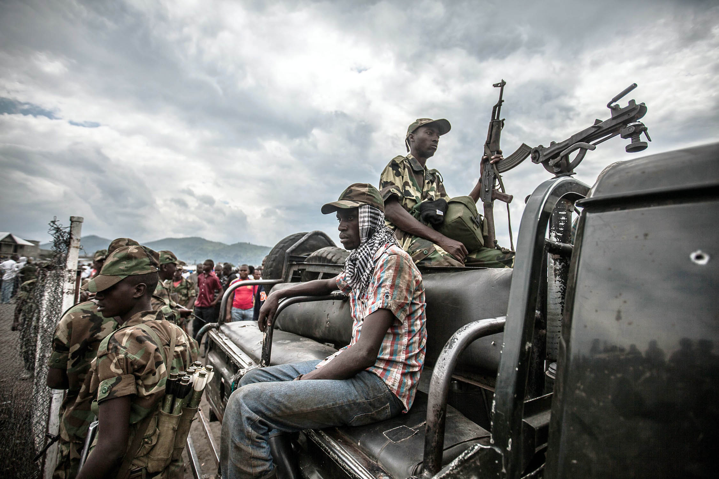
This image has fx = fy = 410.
What's the minimum gripper opening that fits around the ak-47 rifle at pixel (497, 169)? The ak-47 rifle at pixel (497, 169): about 0.8 feet.
Give me the depth of the ak-47 rifle at pixel (497, 169). It's roughly 7.5 feet from the lens.
Ignoring perspective, which is bigger, the camouflage cap at pixel (124, 266) or the ak-47 rifle at pixel (497, 169)? I'd go with the ak-47 rifle.
What distance is the camouflage cap at pixel (124, 266) from the camera at? It's roughly 4.2 feet from the lens.
